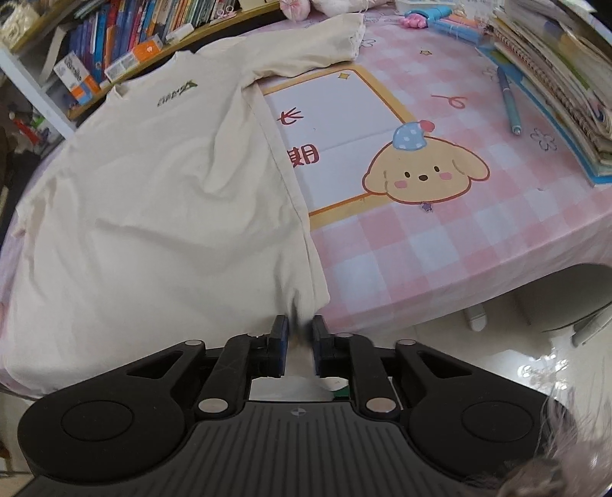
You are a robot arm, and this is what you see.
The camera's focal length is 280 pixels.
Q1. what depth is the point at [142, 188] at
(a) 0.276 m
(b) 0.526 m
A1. a

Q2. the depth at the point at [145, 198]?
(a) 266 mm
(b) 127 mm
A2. a

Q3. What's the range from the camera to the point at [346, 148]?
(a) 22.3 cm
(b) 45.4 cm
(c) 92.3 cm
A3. a

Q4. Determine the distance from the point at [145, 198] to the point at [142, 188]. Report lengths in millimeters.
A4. 20 mm

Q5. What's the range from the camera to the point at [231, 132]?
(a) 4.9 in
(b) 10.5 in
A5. b

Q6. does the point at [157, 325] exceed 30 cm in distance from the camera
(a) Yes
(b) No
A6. b

